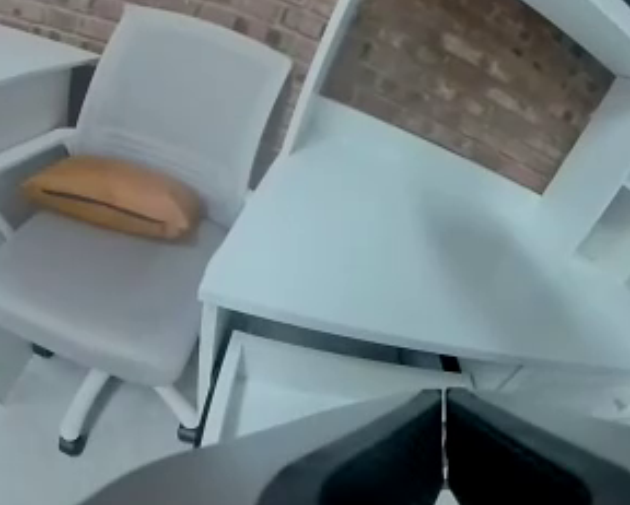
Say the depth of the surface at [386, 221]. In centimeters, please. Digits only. 52.0
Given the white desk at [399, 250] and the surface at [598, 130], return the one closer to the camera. white desk at [399, 250]
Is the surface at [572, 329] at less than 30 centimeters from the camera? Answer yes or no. no
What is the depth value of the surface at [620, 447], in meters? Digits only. 0.045
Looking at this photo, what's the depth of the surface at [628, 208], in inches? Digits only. 26.7
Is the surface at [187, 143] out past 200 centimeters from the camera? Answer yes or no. no
